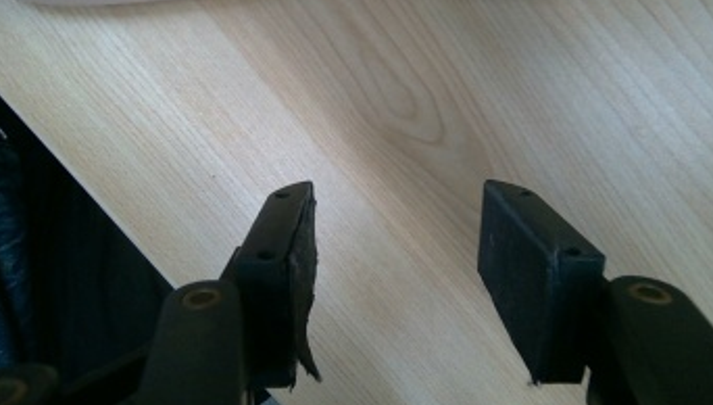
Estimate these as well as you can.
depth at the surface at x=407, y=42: 16 centimetres.
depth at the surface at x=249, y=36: 16 centimetres.
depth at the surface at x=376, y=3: 16 centimetres.
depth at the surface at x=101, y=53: 17 centimetres.
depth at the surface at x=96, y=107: 17 centimetres.
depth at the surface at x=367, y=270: 18 centimetres.
